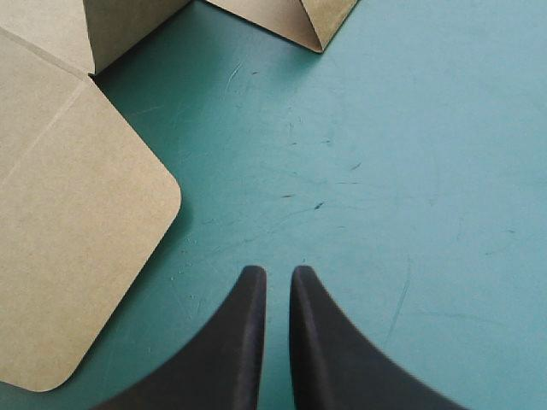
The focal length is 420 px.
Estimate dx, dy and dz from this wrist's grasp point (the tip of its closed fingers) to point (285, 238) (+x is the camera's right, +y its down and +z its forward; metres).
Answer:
(0.006, -0.003, 0.108)

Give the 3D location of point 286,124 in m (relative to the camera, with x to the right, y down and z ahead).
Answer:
(0.009, -0.037, 0.258)

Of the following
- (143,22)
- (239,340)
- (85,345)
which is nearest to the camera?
(239,340)

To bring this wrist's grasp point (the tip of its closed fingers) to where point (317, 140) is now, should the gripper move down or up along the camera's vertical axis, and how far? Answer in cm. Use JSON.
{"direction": "up", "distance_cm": 5.9}

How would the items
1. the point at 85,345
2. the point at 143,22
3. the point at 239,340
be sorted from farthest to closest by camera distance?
1. the point at 143,22
2. the point at 85,345
3. the point at 239,340

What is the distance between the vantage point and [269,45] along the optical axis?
11.06 inches

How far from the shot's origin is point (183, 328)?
0.216m

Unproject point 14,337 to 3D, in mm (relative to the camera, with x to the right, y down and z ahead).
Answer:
(-130, 77, 215)

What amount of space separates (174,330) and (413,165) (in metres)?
0.158

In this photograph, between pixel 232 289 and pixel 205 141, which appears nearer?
pixel 232 289

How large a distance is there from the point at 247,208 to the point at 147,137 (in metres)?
0.079

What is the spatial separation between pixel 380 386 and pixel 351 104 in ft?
0.700

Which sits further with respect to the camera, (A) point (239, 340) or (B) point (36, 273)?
(B) point (36, 273)

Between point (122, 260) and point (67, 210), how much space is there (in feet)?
0.147

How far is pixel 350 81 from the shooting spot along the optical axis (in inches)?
10.50

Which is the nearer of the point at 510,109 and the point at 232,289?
the point at 232,289

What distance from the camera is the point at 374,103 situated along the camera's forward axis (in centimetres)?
26.0

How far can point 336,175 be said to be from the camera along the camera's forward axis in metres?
0.243

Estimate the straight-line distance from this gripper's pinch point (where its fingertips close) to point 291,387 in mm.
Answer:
102

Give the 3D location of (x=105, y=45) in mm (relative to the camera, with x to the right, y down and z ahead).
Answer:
(-100, -84, 256)

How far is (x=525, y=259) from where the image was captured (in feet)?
0.718

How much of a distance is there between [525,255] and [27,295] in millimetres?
258

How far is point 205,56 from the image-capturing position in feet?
0.920

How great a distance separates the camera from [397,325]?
0.210 metres

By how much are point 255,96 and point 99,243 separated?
0.412ft

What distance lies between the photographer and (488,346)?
0.204 m

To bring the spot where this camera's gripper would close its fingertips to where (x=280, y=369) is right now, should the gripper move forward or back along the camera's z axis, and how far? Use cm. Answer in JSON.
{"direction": "forward", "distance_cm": 8.3}
